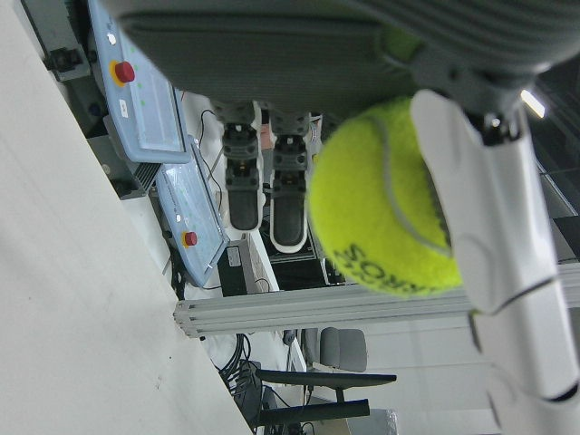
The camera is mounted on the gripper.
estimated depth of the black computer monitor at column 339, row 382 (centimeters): 98
